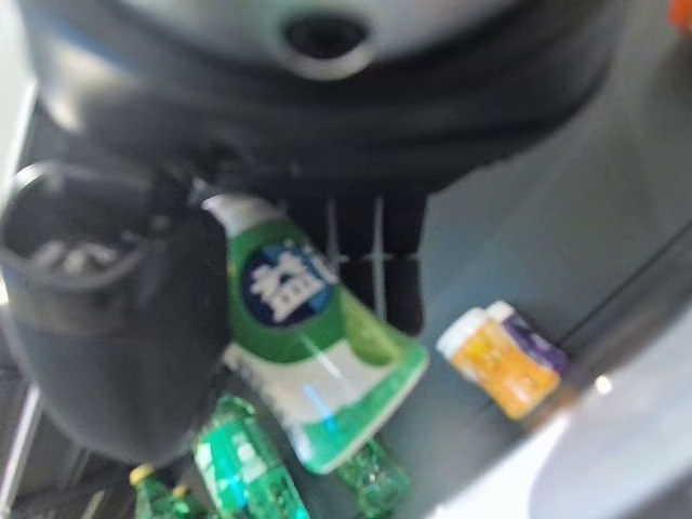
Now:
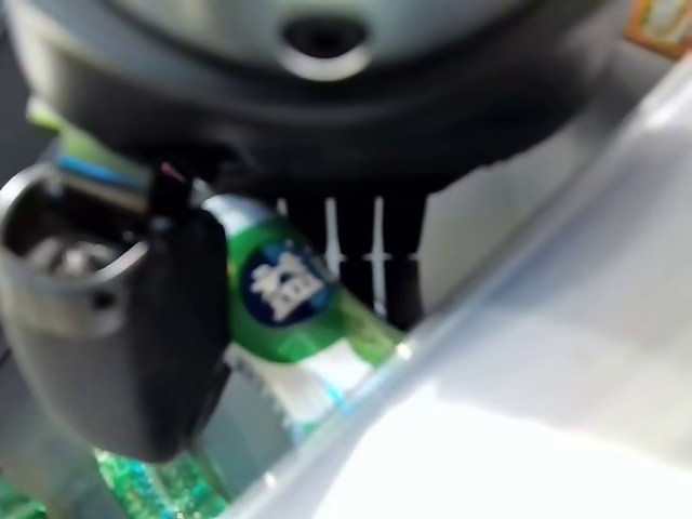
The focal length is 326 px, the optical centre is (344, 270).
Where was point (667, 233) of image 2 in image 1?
out of view
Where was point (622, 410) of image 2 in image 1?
out of view
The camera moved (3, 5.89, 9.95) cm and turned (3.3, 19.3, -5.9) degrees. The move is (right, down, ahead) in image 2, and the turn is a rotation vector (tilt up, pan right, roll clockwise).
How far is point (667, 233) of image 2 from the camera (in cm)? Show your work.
In image 1: out of view, so can't triangulate
Depth ≈ 8.2 cm
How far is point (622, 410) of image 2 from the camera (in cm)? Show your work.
In image 1: out of view, so can't triangulate
Depth ≈ 8.4 cm
